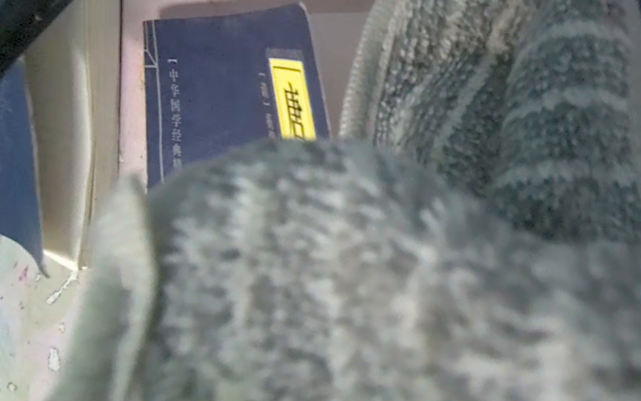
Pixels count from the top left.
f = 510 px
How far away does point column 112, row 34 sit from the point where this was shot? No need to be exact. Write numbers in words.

Twenty-four centimetres

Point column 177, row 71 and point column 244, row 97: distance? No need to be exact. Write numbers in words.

Three centimetres

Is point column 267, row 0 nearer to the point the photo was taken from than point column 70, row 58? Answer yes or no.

Yes

